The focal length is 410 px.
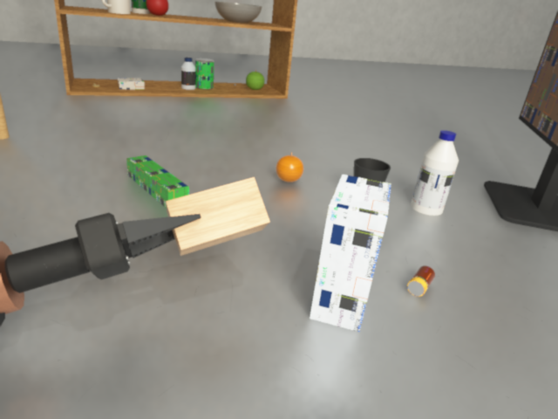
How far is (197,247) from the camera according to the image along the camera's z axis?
0.481 meters

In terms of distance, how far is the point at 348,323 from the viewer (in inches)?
20.70

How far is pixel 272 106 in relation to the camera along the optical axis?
5.113 ft

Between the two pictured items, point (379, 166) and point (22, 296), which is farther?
point (379, 166)

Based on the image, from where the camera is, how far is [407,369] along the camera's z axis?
480mm

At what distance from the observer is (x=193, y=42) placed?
2.691 m

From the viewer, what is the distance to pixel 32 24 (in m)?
2.356

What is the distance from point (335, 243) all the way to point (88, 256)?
0.861 feet

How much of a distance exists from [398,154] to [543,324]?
689 mm

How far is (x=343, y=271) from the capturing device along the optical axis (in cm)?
49.5

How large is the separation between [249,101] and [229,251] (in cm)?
105.5

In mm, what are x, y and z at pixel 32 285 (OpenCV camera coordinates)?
(-247, 75, 415)

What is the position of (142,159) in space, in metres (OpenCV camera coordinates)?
(-0.285, -0.105, 0.867)

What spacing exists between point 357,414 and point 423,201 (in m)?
0.528

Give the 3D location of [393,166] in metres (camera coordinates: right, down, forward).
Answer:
(0.304, -0.114, 1.098)

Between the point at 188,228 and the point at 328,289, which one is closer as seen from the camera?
the point at 188,228

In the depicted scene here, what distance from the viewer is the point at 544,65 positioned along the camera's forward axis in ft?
3.316

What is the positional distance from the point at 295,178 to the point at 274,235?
22.7 cm

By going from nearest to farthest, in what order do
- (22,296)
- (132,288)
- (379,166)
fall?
(22,296)
(132,288)
(379,166)

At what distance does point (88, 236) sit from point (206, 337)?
0.602ft

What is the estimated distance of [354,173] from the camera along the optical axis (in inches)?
33.68

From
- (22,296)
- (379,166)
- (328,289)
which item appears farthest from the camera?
(379,166)
